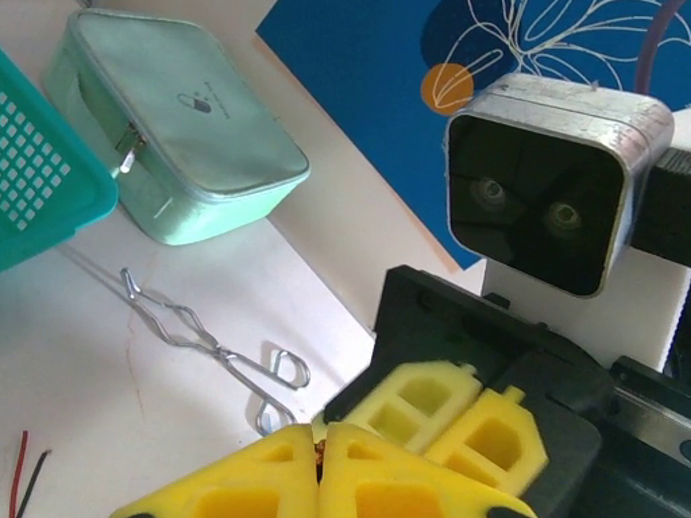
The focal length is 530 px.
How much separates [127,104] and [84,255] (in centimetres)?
14.8

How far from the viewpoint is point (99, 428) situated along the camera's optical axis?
1.291 feet

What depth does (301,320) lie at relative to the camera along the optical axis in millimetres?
624

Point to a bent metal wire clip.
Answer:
[217,352]

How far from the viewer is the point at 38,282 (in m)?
0.423

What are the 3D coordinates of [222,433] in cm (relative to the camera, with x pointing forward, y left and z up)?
(46.6, 11.0, -15.5)

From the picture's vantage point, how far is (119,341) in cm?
44.5

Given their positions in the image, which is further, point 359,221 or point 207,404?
point 359,221

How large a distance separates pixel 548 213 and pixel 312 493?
0.081 metres

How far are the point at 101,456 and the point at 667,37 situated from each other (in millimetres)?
637

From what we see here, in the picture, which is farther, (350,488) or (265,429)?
(265,429)

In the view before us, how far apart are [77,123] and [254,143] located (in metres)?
0.187

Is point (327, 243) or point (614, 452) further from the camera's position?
point (327, 243)

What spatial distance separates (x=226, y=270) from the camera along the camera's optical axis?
0.584 metres

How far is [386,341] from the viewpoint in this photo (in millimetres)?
171

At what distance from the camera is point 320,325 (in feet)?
2.109

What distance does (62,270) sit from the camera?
44.5 centimetres

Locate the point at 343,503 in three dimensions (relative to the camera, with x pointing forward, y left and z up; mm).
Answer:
(67, 0, -31)
